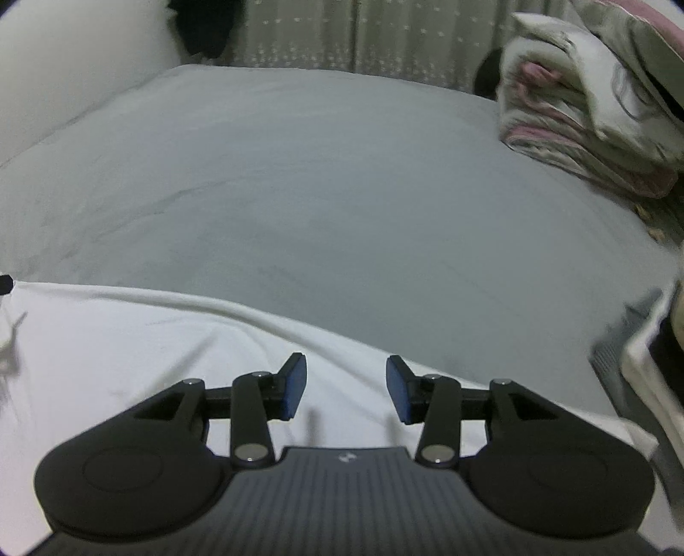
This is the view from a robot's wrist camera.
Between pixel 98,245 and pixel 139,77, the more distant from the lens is pixel 139,77.
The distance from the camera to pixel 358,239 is 30.3 centimetres.
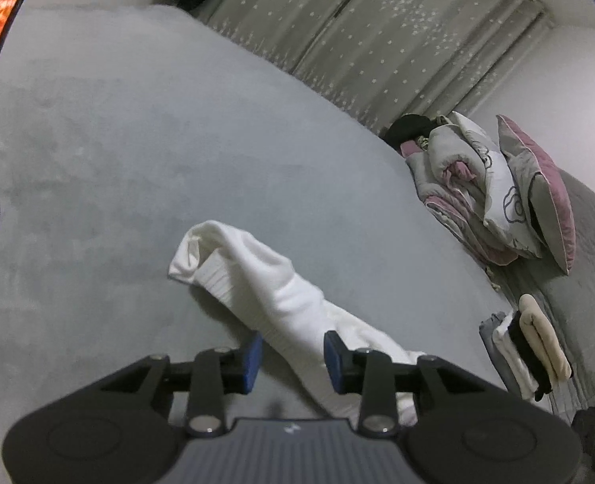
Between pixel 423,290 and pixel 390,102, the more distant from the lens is pixel 390,102.
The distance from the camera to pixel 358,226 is 46.3 centimetres.
